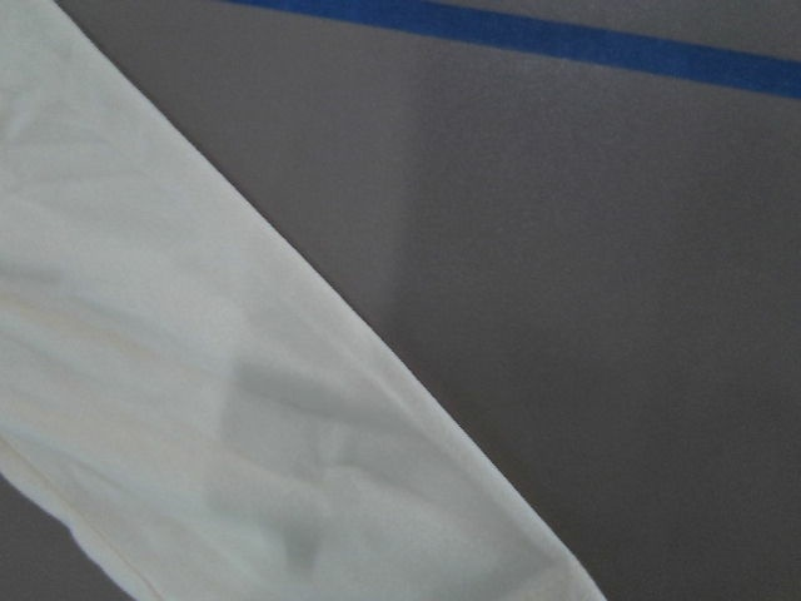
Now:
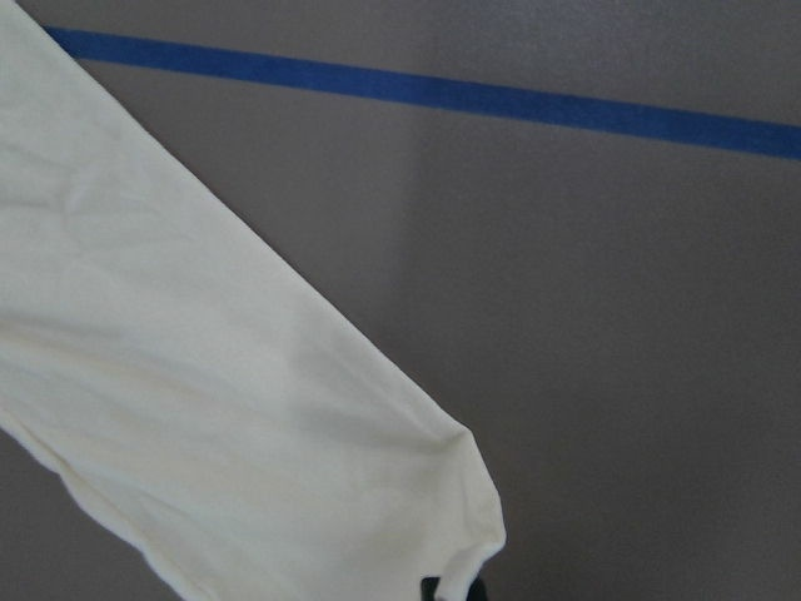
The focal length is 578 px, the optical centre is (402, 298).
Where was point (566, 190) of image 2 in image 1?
[570, 133]
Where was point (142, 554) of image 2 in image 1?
[68, 528]
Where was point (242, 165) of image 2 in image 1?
[205, 94]
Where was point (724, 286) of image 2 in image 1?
[746, 247]
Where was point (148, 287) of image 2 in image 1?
[93, 227]
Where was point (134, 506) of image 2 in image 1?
[64, 476]
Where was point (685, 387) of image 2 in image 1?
[697, 361]
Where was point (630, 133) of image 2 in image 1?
[645, 70]
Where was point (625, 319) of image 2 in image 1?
[631, 281]
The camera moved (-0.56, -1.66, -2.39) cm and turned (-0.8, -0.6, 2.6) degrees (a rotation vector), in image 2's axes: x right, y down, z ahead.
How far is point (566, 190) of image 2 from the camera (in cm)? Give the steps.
Match in image 1: (570, 133)
Lens distortion: small
Without the rotation = (570, 133) rotated by (0.8, 0.6, -2.6) degrees = (569, 116)
Parallax in y = 116 − 190 = -74 px
Pixels from centre = 116 − 298 = -182 px
Depth = (focal length × move down − pixels from centre × move ahead) ÷ parallax = (578 × (-1.66) − (-182) × (-2.39)) ÷ (-74) = (-959.48 − 434.98) ÷ (-74) = -1394.46 ÷ (-74) = 18.8 cm
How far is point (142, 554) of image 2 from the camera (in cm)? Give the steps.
Match in image 1: (68, 528)
Lens distortion: small
Without the rotation = (68, 528) rotated by (0.8, 0.6, -2.6) degrees = (88, 532)
Parallax in x = 88 − 142 = -54 px
Pixels from centre = 88 − 402 = -314 px
Depth = (focal length × move right − pixels from centre × move ahead) ÷ parallax = (578 × (-0.56) − (-314) × (-2.39)) ÷ (-54) = (-323.68 − 750.46) ÷ (-54) = -1074.14 ÷ (-54) = 19.9 cm
